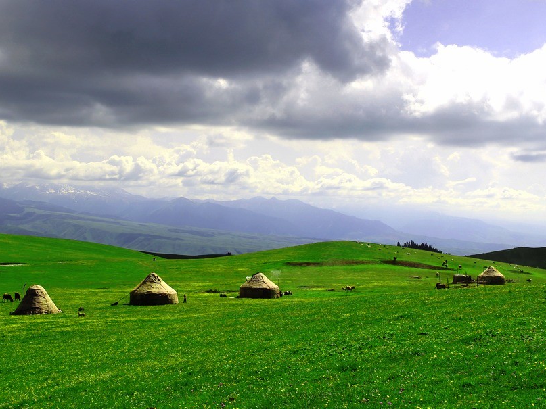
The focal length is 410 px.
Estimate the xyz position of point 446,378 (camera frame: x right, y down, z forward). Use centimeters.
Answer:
(748, 754, 1766)

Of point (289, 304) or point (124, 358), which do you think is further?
point (289, 304)

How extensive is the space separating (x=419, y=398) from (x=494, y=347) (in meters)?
6.93

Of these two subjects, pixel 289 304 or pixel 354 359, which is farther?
pixel 289 304

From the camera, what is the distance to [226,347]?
93.9ft

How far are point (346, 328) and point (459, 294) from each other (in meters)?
16.7

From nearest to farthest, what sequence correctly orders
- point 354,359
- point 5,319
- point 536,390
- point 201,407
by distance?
point 536,390 < point 201,407 < point 354,359 < point 5,319

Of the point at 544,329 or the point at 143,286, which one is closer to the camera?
the point at 544,329

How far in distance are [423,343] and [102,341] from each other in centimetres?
2551

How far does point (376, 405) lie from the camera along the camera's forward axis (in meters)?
15.9

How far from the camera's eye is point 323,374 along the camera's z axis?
2030 centimetres

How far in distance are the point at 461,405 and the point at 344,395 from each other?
4569mm

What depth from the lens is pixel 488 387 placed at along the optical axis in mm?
16130

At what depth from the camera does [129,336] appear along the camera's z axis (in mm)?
35452

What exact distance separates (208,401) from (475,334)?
15247 millimetres

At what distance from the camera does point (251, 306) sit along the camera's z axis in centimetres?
5339

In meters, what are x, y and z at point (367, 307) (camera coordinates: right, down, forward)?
(9.12, 10.04, 39.57)

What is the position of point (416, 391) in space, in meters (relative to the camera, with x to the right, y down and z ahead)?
(5.83, 7.65, 16.61)

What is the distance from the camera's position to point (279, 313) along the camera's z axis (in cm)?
4290

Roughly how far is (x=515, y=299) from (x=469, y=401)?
21.7 m

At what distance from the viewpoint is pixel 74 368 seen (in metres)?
26.2

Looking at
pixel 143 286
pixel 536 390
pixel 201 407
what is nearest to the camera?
pixel 536 390

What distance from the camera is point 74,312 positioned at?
50513 millimetres
